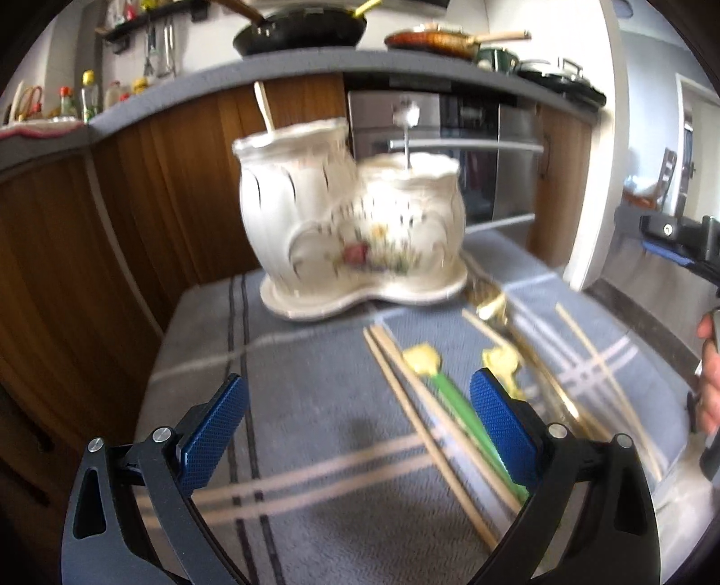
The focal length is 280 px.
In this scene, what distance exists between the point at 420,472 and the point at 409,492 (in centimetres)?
1.3

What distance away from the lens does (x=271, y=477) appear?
127mm

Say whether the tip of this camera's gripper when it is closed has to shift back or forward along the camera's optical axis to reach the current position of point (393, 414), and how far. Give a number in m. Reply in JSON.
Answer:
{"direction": "forward", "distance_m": 0.028}

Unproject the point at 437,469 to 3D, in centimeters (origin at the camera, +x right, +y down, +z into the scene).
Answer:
(4.2, 9.4, 12.6)

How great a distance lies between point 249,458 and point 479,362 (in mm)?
167

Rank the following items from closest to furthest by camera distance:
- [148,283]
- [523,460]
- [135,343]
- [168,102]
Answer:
[523,460], [168,102], [135,343], [148,283]

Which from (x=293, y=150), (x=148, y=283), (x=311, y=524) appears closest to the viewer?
(x=311, y=524)

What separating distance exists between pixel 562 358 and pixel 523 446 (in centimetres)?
15.5

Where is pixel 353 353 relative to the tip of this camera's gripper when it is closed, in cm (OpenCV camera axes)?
(-0.5, 0.6, 7.3)

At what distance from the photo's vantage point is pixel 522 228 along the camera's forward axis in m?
0.745

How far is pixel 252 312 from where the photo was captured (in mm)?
246

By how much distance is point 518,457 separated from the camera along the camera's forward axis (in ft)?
0.207

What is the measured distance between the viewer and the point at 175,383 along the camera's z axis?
181 mm

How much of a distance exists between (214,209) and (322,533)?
0.472 meters

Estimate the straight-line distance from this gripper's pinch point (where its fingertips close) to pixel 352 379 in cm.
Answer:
5.7

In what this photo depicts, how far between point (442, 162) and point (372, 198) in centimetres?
7.7

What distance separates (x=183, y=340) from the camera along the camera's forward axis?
22.2 centimetres

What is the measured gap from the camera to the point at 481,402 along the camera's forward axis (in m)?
0.097

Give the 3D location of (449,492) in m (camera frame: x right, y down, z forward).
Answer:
(0.047, 0.102, 0.114)

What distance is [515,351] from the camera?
0.182 metres

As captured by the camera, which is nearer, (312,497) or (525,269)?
(312,497)

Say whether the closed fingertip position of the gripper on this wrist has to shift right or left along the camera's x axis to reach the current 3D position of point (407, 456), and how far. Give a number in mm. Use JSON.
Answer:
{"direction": "right", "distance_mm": 26}

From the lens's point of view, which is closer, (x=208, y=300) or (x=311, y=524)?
(x=311, y=524)

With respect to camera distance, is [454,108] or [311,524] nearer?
[311,524]

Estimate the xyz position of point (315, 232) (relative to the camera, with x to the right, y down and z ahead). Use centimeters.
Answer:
(-2.9, -4.1, 17.2)

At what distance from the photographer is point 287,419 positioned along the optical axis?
0.160 m

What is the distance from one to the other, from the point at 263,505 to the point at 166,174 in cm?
47.1
